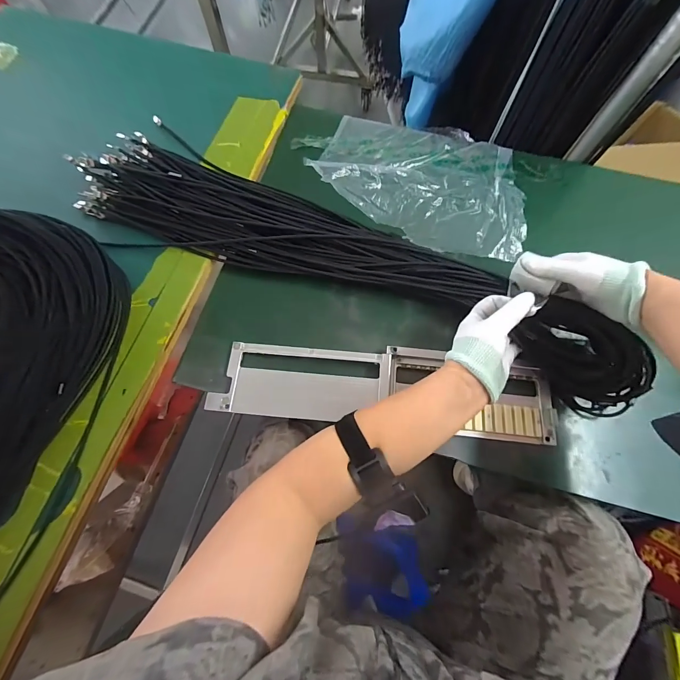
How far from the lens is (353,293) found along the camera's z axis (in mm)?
442

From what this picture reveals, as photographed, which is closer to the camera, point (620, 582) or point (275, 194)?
point (620, 582)

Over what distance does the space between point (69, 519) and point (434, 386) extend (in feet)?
1.324

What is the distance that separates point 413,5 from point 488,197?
1.671ft

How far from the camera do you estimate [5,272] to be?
0.330 metres

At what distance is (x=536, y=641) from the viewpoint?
12.95 inches

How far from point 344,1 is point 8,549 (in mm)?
2664

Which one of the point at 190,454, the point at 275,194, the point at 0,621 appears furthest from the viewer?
the point at 190,454

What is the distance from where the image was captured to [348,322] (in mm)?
440

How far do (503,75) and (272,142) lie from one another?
1.518ft

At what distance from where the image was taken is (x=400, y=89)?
44.69 inches

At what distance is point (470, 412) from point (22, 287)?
0.470 metres

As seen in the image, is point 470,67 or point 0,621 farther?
point 470,67

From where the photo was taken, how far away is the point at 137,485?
67.0 cm

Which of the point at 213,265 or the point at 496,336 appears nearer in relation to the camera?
the point at 496,336

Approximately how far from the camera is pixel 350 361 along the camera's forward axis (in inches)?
16.10

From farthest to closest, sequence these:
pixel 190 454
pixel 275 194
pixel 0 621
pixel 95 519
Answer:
1. pixel 190 454
2. pixel 95 519
3. pixel 275 194
4. pixel 0 621

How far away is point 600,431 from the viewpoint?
389 mm

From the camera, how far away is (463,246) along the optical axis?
47.0 centimetres

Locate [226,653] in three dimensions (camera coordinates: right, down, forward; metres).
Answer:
(-0.058, 0.161, 0.164)

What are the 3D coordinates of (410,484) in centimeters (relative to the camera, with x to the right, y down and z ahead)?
(22.3, 46.0, 102.3)

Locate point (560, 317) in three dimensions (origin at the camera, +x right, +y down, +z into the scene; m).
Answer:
(0.268, -0.028, 0.391)

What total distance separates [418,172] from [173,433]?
70.5cm
